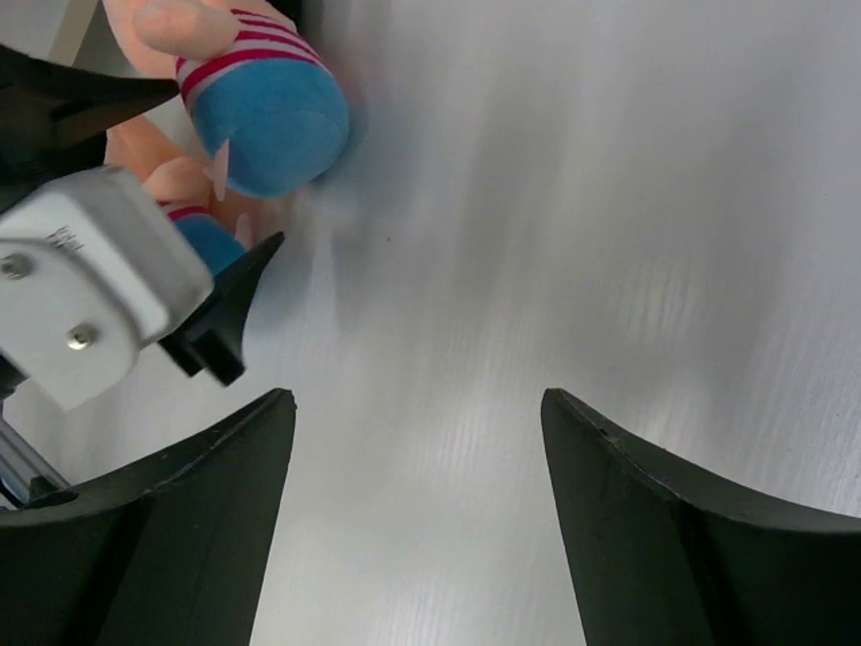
Would cropping away the right half of this picture keep the toy in view? Answer: yes
Which way should the wrist camera pan, left or right, to bring the toy to the middle of the image? Answer: left
